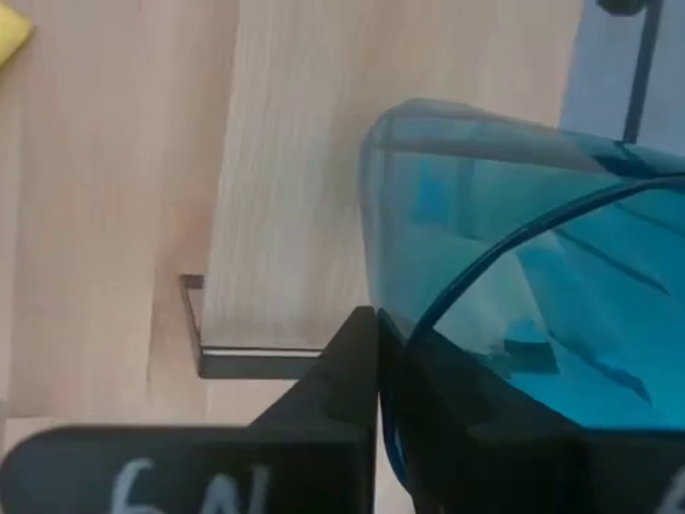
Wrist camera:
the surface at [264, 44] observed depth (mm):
218
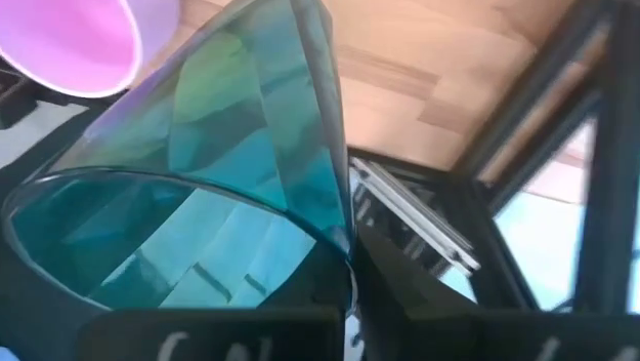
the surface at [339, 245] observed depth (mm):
82
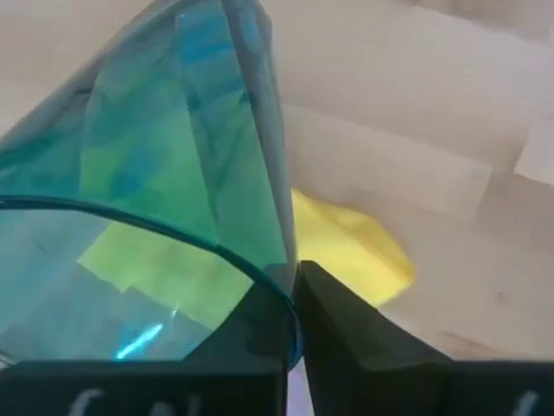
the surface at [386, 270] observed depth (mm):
297
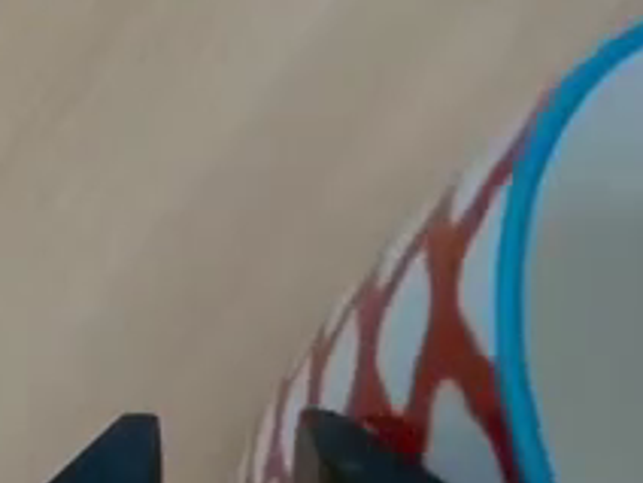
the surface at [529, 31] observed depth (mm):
249
